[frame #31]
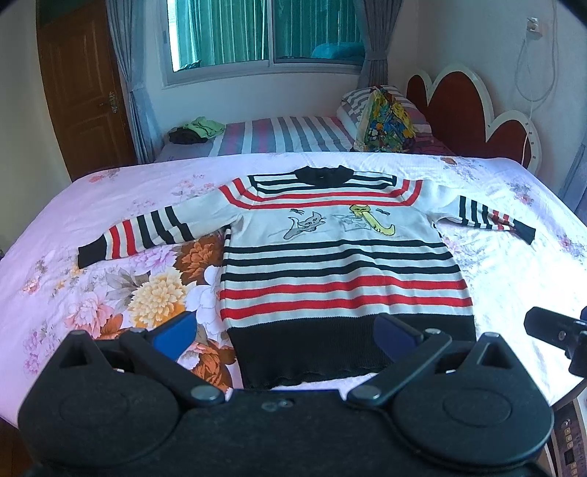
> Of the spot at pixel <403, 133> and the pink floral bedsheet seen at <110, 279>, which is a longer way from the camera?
The spot at pixel <403, 133>
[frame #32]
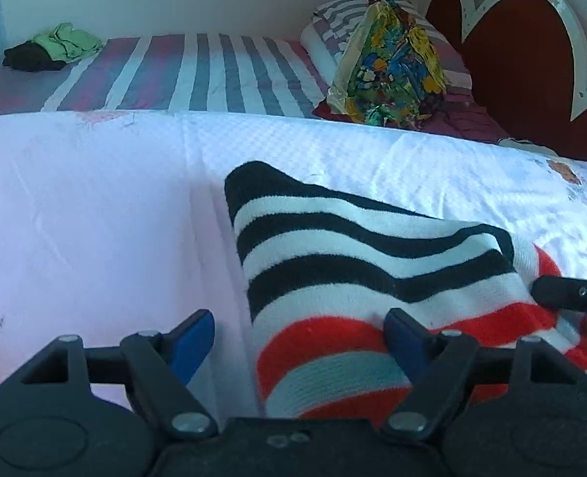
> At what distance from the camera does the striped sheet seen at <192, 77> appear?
105.9 centimetres
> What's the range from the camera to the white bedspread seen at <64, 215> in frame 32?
21.5 centimetres
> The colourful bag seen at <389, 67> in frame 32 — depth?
105.2 centimetres
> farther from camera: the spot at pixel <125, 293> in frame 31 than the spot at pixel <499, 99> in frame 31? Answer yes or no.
No
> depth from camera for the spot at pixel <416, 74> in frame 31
165.8 centimetres
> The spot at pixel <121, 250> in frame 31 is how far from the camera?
48.1 centimetres
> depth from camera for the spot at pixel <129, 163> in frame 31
200.6 centimetres
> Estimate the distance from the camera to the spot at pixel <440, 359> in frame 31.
7.8 centimetres
